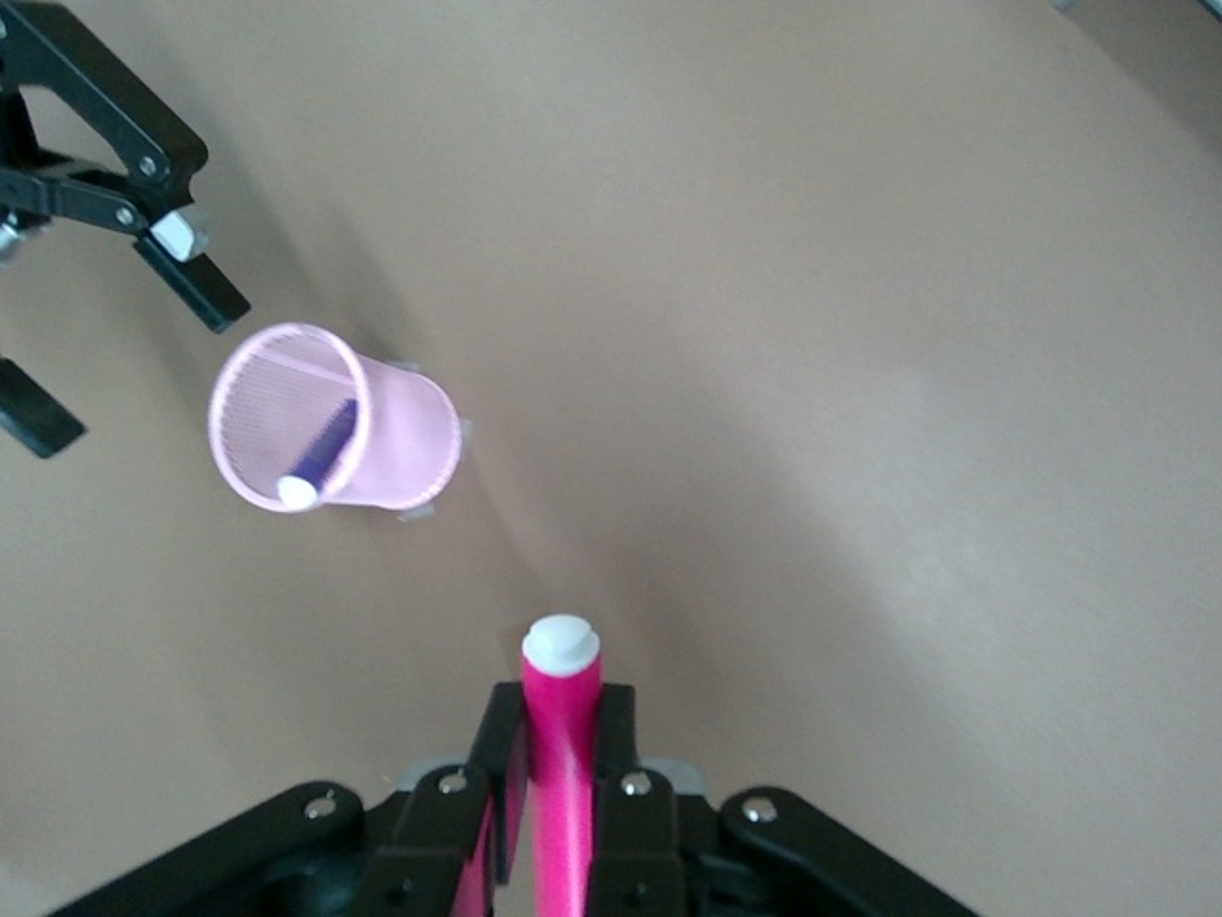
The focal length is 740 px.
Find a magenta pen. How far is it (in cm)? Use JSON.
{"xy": [564, 698], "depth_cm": 14.0}
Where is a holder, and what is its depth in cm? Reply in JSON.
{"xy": [394, 451], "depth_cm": 38.0}
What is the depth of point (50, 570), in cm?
50.6
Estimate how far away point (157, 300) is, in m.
0.502
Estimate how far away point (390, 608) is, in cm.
43.5
